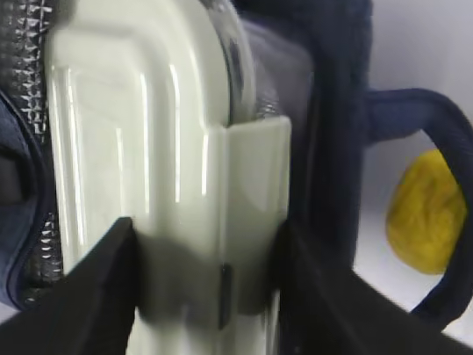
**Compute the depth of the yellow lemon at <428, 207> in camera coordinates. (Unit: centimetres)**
Around 20 cm.

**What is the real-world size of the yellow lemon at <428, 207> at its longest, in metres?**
Around 0.05 m.

